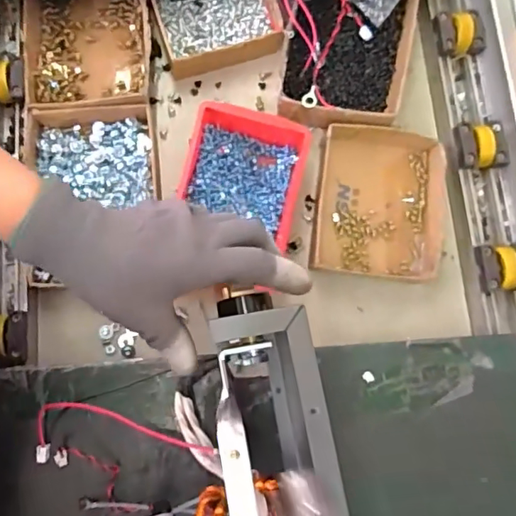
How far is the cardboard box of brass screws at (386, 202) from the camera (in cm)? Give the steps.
Opposite edges: (378, 126), (378, 279)
Actual size ≈ 18.4 cm
Apparent size = 279 - 126 = 153 px
Focal length ≈ 520 px
Distance from the camera = focal length × actual size / apparent size = 520 × 18.4 / 153 = 62.5 cm
